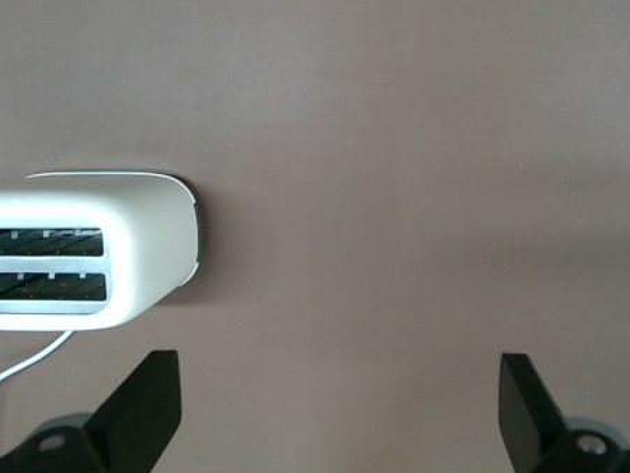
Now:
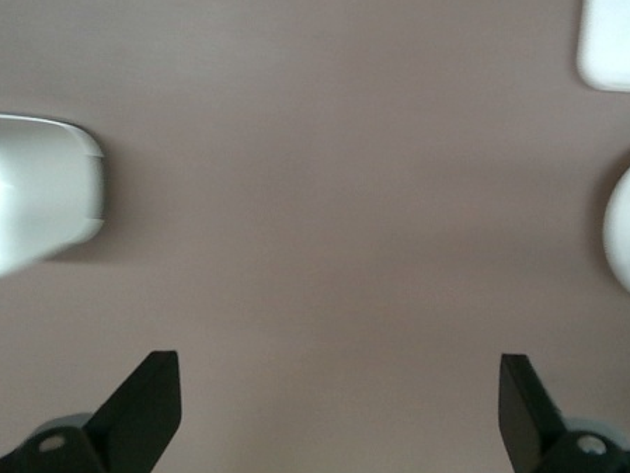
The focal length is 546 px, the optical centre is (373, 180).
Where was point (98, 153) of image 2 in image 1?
[197, 200]
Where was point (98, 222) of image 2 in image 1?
[199, 265]
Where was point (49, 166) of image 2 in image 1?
[164, 216]
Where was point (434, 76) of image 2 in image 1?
[511, 103]
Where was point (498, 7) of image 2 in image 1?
[570, 32]
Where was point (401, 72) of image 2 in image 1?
[480, 101]
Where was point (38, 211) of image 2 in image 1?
[159, 259]
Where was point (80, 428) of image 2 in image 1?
on the gripper
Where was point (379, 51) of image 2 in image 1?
[457, 83]
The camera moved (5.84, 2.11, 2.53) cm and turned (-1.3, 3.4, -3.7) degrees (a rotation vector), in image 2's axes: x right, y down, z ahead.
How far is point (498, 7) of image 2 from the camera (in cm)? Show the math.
In image 1: (570, 32)
Lens distortion: small
With the camera's turn undone = (570, 32) rotated by (1.3, -3.4, 3.7) degrees = (545, 34)
Parallax in x = 545 - 498 = 47 px
Pixels from centre = 545 - 373 = 172 px
Depth = (focal length × move right - pixels from centre × move ahead) / parallax = (546 × 5.84 - 172 × 2.53) / 47 = (3188.64 - 435.16) / 47 = 2753.48 / 47 = 58.6 cm
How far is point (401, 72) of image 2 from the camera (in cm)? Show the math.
In image 1: (480, 101)
Lens distortion: small
With the camera's turn undone = (480, 101) rotated by (1.3, -3.4, 3.7) degrees = (452, 95)
Parallax in x = 452 - 401 = 51 px
Pixels from centre = 452 - 373 = 79 px
Depth = (focal length × move right - pixels from centre × move ahead) / parallax = (546 × 5.84 - 79 × 2.53) / 51 = (3188.64 - 199.87) / 51 = 2988.77 / 51 = 58.6 cm
